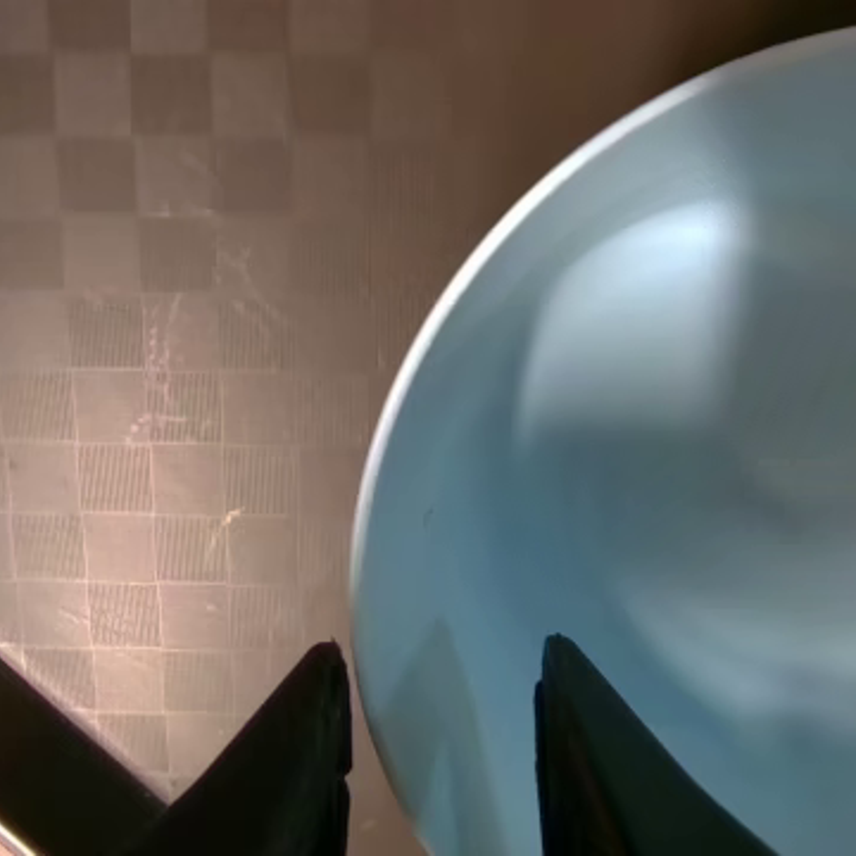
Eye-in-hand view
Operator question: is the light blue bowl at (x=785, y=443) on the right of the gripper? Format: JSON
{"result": true}
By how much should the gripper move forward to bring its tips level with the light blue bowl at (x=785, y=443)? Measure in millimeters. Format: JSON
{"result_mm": 38}
